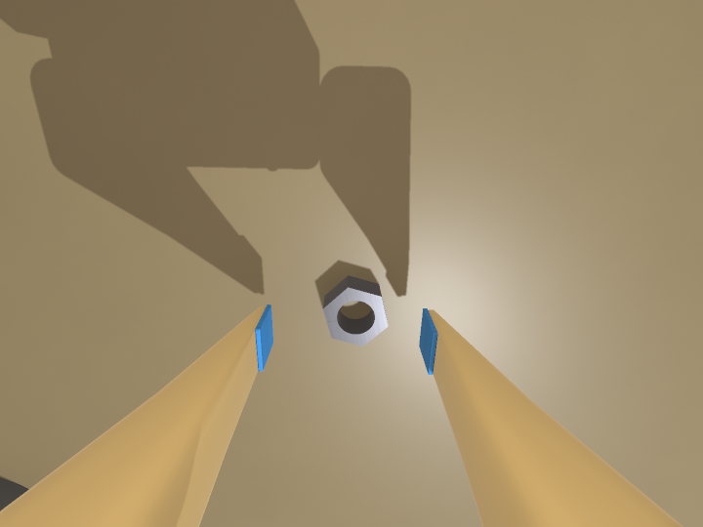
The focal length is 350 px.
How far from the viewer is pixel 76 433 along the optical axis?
19.1 centimetres

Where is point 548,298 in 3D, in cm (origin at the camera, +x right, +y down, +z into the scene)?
(9.2, 1.6, 16.4)

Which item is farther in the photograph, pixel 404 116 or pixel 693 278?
pixel 693 278

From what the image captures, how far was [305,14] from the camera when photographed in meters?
0.12

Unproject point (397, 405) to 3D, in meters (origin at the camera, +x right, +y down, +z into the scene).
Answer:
(0.024, 0.075, 0.185)

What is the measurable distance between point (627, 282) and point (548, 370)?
0.06 metres

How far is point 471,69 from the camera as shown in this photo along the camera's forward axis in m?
0.13

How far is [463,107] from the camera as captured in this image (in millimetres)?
135

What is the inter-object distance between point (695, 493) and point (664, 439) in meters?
0.05

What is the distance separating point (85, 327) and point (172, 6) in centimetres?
14.4

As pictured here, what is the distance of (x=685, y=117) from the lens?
0.450 ft

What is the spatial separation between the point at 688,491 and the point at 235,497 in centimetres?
27.0

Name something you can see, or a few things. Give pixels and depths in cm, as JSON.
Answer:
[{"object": "nut", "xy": [351, 326], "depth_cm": 16.0}]

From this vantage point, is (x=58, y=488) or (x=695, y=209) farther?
(x=695, y=209)

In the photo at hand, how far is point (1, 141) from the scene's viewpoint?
139 millimetres

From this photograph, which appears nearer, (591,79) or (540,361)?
(591,79)

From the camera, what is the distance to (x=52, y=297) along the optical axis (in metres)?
0.16

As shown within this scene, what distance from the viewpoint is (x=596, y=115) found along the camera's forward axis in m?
0.14
